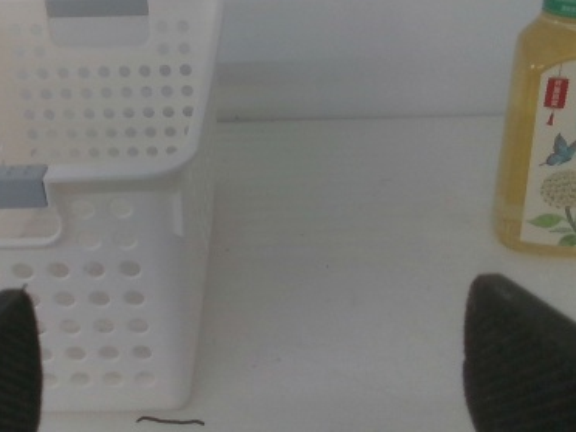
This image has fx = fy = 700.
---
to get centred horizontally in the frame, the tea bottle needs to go left.
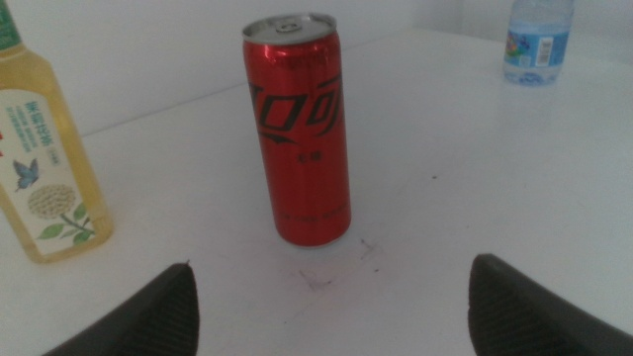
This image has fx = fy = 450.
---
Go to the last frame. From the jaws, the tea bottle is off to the left as seen in the photo.
